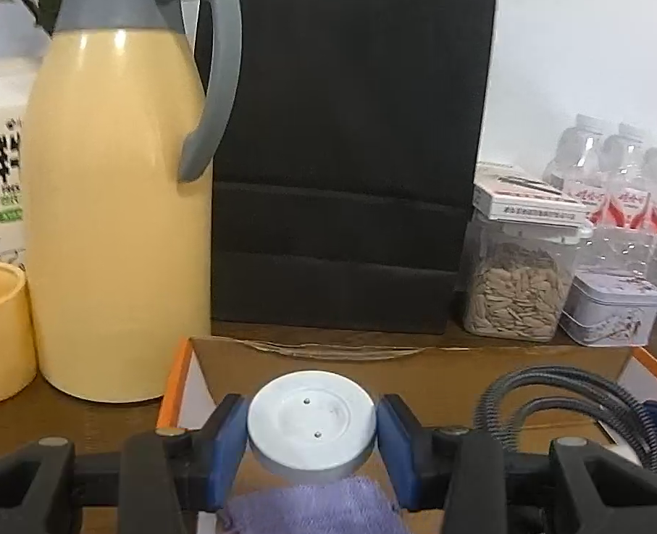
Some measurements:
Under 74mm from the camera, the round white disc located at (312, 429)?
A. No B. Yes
A. No
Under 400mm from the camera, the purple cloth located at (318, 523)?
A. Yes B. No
A. Yes
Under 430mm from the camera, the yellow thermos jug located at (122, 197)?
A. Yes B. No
A. Yes
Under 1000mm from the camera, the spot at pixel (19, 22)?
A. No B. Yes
B. Yes
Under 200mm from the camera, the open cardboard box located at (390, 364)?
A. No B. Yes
A. No
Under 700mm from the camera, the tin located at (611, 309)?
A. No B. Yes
B. Yes
